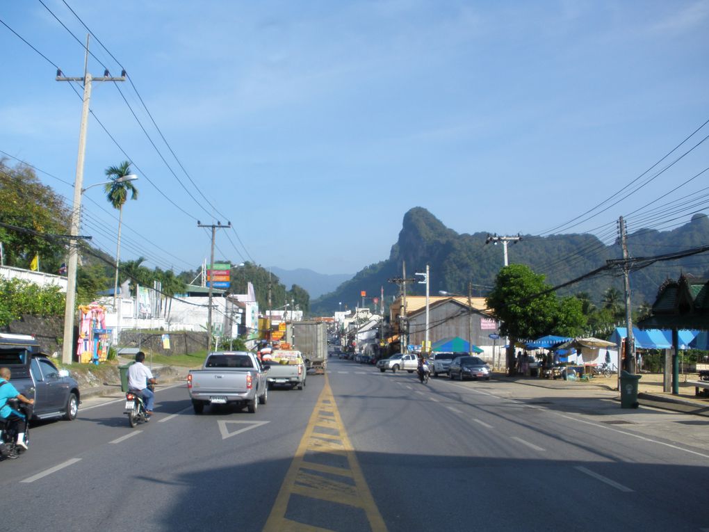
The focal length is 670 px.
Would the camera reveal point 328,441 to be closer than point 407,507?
No

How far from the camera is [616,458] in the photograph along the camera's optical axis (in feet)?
40.4

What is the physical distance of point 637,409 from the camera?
2306 cm

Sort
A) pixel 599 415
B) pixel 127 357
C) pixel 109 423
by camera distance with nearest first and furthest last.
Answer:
pixel 109 423, pixel 599 415, pixel 127 357

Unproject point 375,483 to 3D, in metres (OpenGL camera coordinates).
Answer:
(0.29, -3.11, -9.53)

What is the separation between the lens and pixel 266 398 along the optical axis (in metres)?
23.9

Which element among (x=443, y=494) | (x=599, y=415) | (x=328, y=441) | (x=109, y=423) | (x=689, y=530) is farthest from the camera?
(x=599, y=415)

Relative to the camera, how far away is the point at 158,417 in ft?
59.6

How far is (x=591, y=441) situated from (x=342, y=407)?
350 inches

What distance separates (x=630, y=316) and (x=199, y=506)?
24.7m

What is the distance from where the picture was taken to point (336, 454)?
39.6 feet

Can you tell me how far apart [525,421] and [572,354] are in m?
32.0

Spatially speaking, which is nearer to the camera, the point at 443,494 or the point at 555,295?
the point at 443,494

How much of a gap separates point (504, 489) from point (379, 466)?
2319 millimetres

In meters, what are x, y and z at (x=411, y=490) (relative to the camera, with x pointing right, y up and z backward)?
(0.78, -3.08, -9.14)

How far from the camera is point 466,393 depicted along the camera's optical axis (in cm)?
3058

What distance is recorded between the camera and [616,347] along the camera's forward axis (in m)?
46.5

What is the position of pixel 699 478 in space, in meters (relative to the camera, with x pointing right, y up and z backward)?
(5.45, -3.36, -10.52)

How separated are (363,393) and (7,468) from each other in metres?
19.4

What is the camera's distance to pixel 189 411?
2002cm

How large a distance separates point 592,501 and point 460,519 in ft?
6.97

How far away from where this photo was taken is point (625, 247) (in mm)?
28344

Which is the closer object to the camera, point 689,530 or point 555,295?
point 689,530
